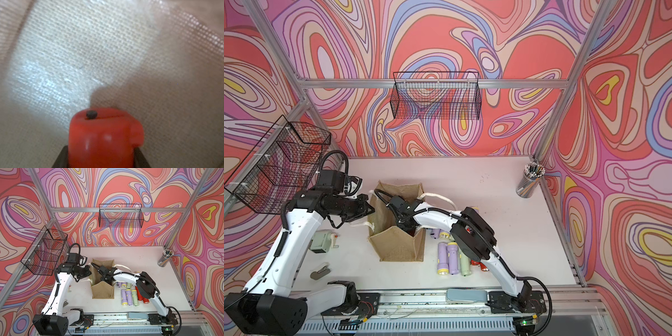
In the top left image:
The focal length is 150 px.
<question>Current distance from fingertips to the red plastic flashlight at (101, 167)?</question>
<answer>2.8 cm.</answer>
